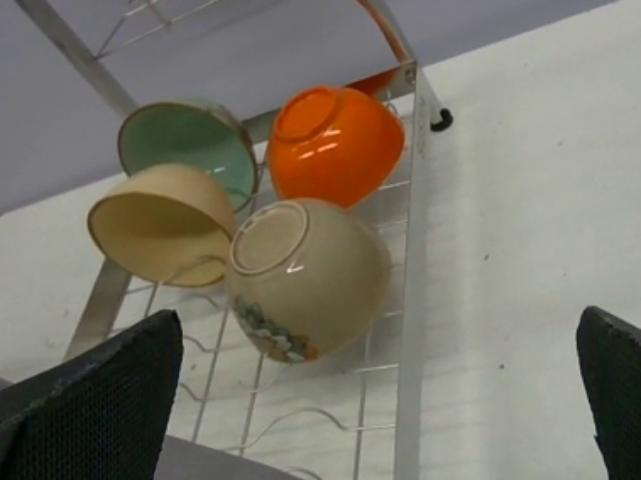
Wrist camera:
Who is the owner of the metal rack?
The photo does not show who owns the metal rack.
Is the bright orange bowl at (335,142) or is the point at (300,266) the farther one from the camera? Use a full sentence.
Checking the bright orange bowl at (335,142) against the point at (300,266), the farther from the camera turns out to be the bright orange bowl at (335,142).
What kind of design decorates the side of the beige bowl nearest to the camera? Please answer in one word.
Floral
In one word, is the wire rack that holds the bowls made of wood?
Metal
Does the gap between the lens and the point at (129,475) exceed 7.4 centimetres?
yes
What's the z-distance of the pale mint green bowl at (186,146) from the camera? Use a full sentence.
The distance between the camera and the pale mint green bowl at (186,146) comes out to 55.3 centimetres.
